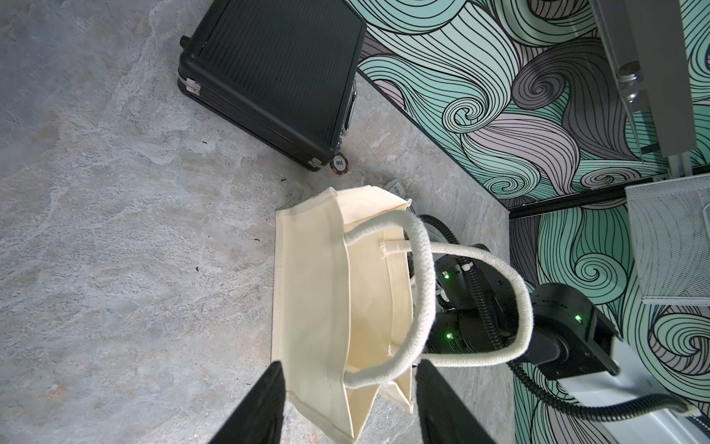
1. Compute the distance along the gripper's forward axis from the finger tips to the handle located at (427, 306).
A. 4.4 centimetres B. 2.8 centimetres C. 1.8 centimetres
A
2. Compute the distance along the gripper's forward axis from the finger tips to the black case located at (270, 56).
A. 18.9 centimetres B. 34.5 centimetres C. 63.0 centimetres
B
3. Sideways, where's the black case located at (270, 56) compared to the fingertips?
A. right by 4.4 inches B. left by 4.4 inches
B
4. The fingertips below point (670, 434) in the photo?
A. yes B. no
B
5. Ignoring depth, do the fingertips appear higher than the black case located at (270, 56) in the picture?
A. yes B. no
B
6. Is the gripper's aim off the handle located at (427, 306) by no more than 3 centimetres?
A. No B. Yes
A
